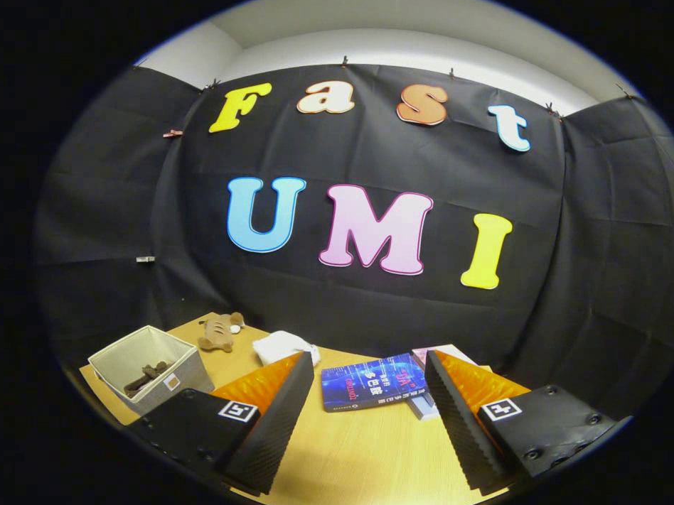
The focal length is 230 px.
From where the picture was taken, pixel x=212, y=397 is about 71 millimetres away.
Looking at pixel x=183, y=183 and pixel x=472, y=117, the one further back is pixel x=183, y=183.
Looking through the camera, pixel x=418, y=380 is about 463 millimetres away.
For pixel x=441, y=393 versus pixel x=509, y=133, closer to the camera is pixel x=441, y=393.
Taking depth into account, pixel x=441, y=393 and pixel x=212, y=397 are 113 millimetres apart.
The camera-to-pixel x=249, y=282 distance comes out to 902 millimetres.
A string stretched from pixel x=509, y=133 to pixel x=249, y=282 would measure 1253 millimetres.
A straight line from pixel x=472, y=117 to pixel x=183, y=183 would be 1328 millimetres long.
